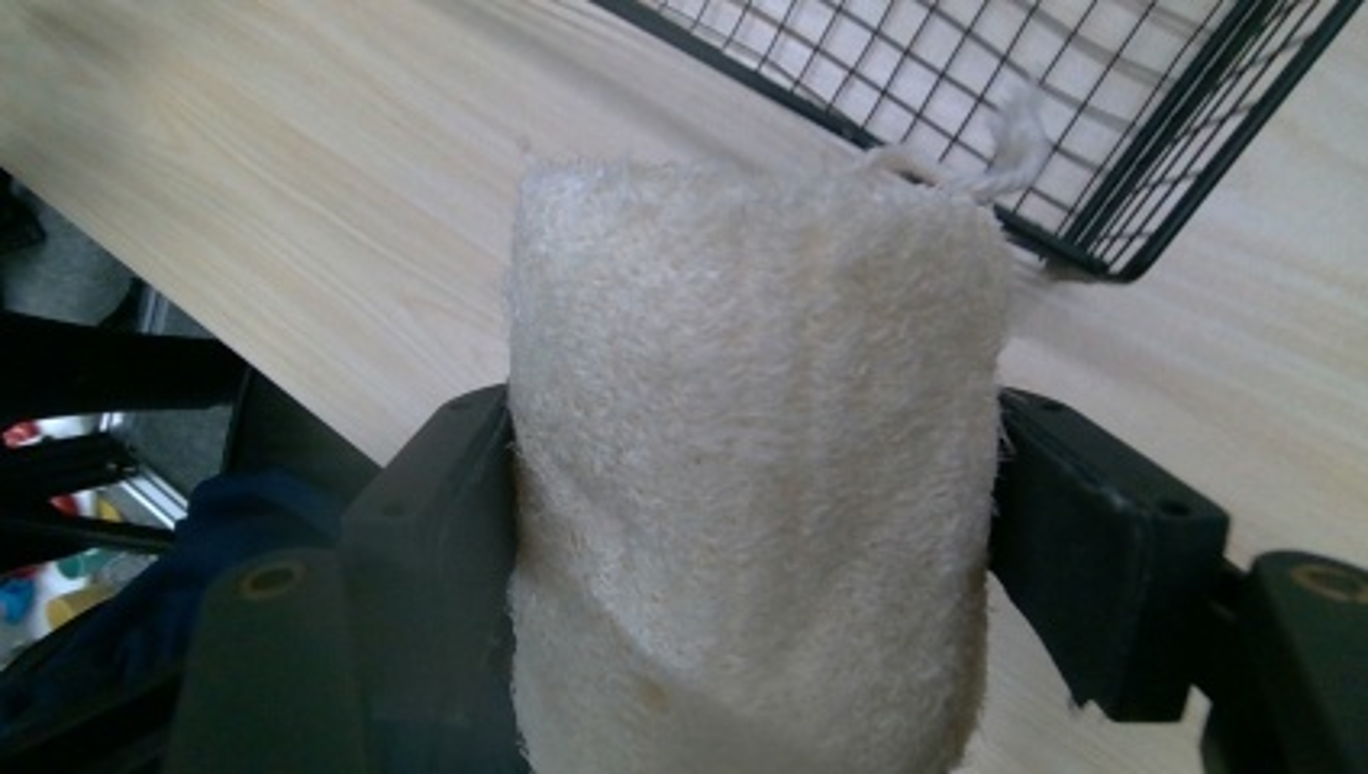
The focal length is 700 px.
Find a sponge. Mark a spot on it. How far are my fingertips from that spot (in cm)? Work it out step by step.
Where the fingertips would meet: pixel (738, 427), depth ≈ 11.2 cm
Sponge: pixel (750, 485), depth ≈ 7.1 cm
Forward = object depth - fingertip depth = 7.1 - 11.2 = -4.1 cm
Right of the fingertips ≈ -0.2 cm
Down from the fingertips ≈ 0.4 cm
Total distance = √(forward² + right² + down²) = √((-4.1)² + (-0.2)² + 0.4²) = 4.1 cm
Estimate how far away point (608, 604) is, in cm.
7.9
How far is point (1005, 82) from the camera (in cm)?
19.8
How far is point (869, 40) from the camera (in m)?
0.209
